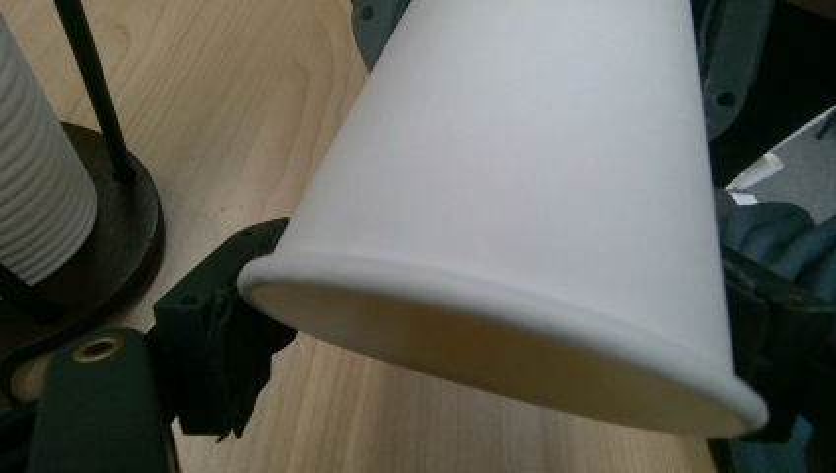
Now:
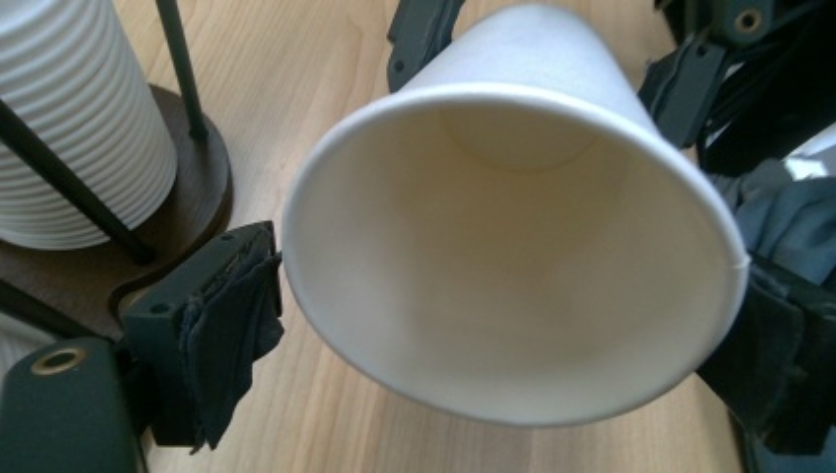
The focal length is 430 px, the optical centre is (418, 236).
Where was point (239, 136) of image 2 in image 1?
[173, 178]
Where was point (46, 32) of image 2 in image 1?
out of view
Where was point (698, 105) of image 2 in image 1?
moved
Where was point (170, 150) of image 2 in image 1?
[88, 193]
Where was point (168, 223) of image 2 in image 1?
[82, 275]
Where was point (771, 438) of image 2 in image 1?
on the gripper
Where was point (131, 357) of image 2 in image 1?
on the gripper
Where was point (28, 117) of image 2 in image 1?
out of view
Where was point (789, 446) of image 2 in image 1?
on the gripper
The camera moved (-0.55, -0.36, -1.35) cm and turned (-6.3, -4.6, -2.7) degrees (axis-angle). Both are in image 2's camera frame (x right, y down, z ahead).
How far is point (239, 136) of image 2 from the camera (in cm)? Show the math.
Same point in image 1: (173, 178)
Lens distortion: small
Without the rotation = (173, 178) rotated by (6.3, 4.6, 2.7) degrees = (216, 122)
Disparity in x = 216 - 239 = -23 px
Pixels from centre = 216 - 418 = -202 px
Depth = (focal length × move right - pixels from centre × move ahead) / disparity = (430 × (-0.55) - (-202) × (-1.35)) / (-23) = (-236.5 - 272.7) / (-23) = -509.2 / (-23) = 22.1 cm
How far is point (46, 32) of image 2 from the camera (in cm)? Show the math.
Same point in image 1: out of view, so can't triangulate
Estimated depth ≈ 10.6 cm
